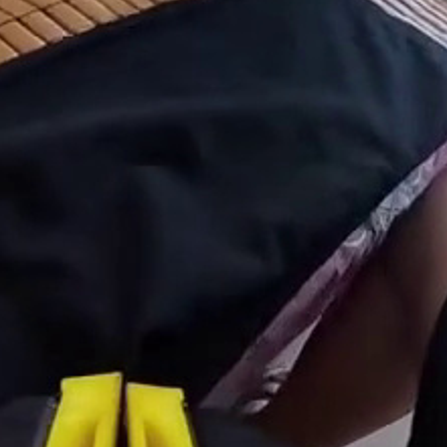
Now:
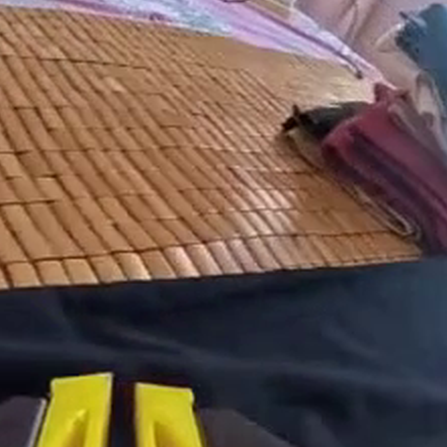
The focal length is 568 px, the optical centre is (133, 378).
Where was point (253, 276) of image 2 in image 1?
[61, 43]
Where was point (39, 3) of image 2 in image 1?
out of view
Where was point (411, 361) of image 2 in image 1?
[278, 77]
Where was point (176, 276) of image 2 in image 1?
out of view
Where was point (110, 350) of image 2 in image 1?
out of view
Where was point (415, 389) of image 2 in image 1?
[284, 106]
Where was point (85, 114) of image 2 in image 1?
out of view
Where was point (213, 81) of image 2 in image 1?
out of view
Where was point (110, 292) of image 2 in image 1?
out of view
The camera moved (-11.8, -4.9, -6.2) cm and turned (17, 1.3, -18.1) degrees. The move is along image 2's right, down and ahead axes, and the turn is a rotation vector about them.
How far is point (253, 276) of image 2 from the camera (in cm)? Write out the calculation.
In image 1: (61, 43)
Lens distortion: too large to triangulate
Estimated depth: about 52.2 cm
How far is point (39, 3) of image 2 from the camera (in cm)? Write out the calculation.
In image 1: out of view, so can't triangulate
Estimated depth: about 82.5 cm
